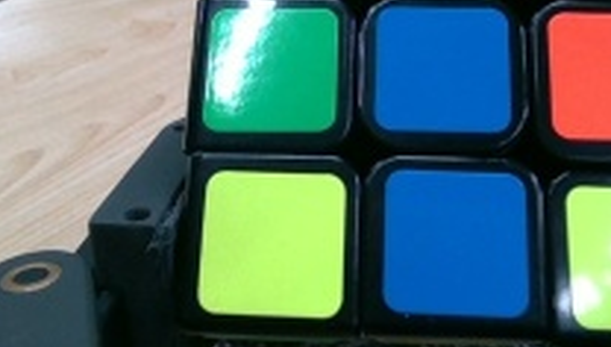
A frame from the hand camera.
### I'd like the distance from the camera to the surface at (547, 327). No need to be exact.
Its depth is about 3 in.

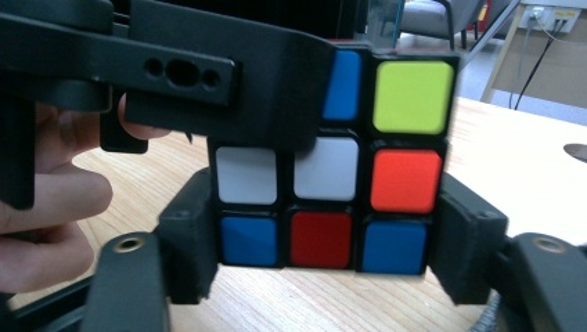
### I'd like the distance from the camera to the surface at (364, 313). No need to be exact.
Its depth is about 7 in.

